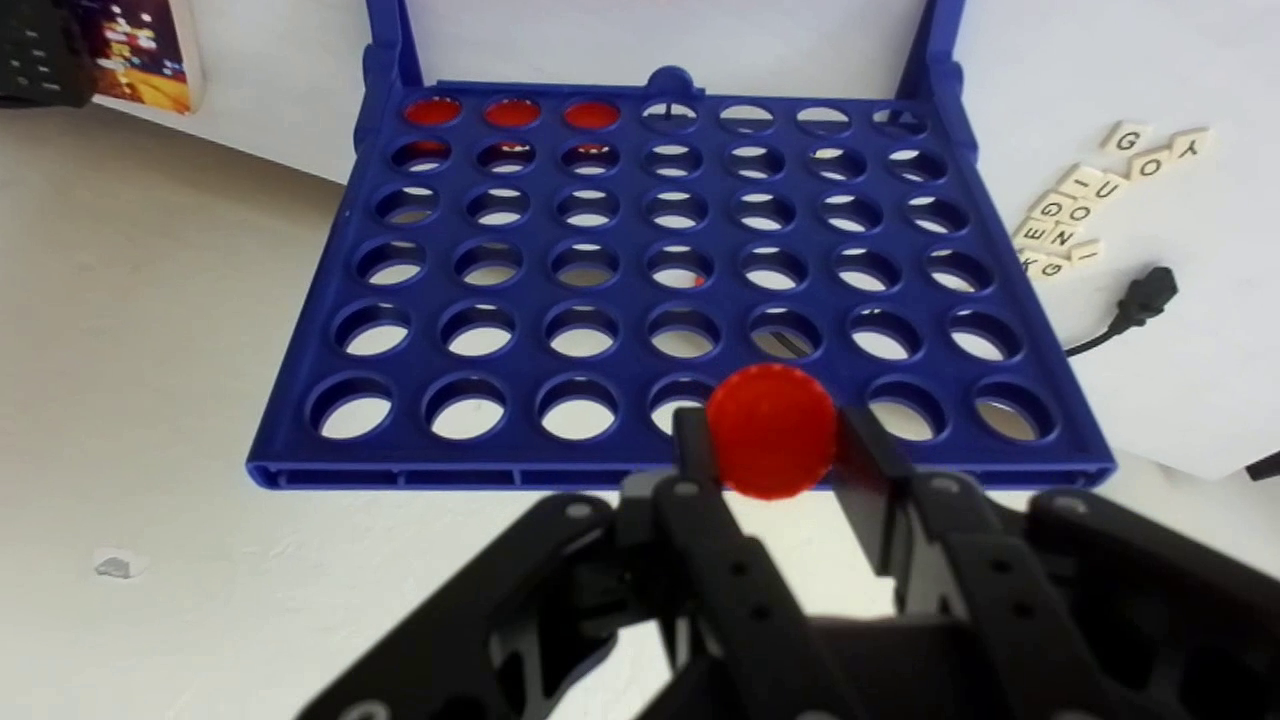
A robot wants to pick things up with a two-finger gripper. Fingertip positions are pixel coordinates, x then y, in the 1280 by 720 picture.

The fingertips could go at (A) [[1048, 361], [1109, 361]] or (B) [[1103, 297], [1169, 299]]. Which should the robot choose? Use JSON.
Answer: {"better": "B", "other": "misses"}

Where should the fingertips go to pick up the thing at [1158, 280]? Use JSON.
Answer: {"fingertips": [[1100, 287], [1180, 293]]}

